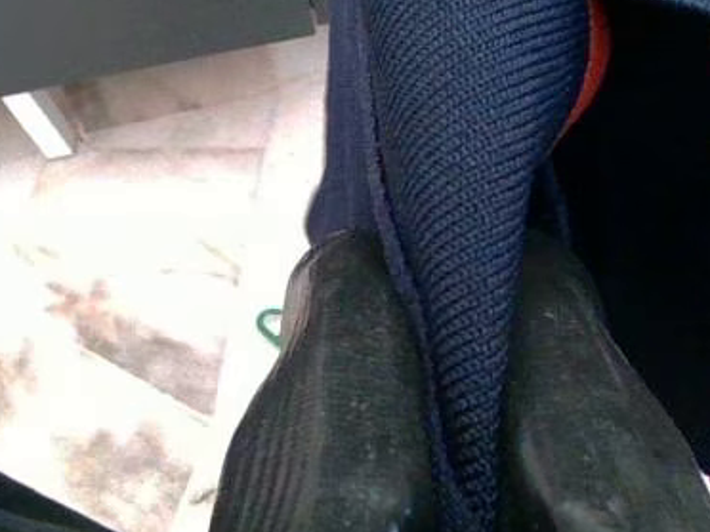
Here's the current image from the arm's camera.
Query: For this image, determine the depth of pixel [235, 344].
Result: 85.5 centimeters.
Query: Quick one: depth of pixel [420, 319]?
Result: 6.6 centimeters.
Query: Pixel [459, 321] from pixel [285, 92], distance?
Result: 96.1 centimeters.
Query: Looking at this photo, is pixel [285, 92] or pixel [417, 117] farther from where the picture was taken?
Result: Pixel [285, 92].
